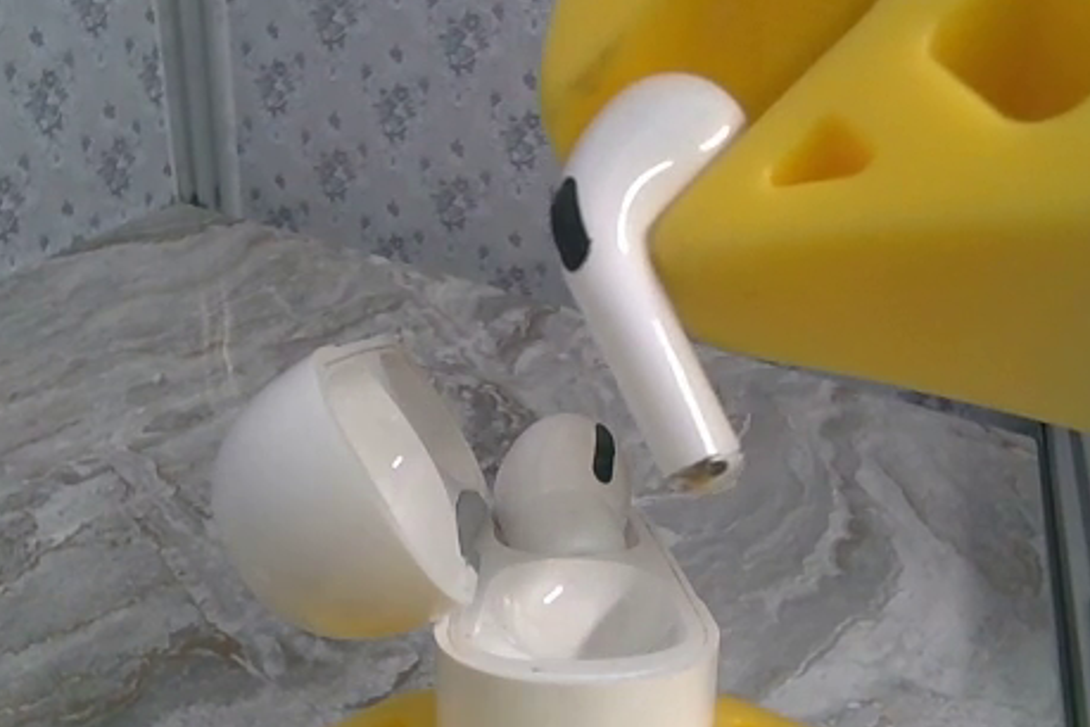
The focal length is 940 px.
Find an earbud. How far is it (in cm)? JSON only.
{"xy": [654, 136], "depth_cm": 6.9}
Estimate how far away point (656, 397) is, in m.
0.07
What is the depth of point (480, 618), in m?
0.07
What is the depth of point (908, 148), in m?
0.06
